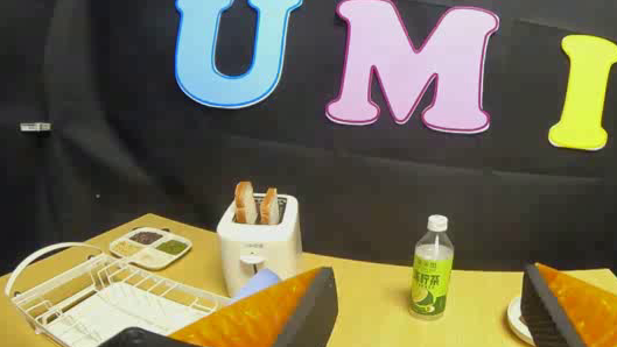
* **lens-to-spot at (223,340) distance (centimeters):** 10.3
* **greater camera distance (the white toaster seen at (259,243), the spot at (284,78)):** spot at (284,78)
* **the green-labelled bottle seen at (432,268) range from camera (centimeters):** 53.1
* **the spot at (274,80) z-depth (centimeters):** 81.4
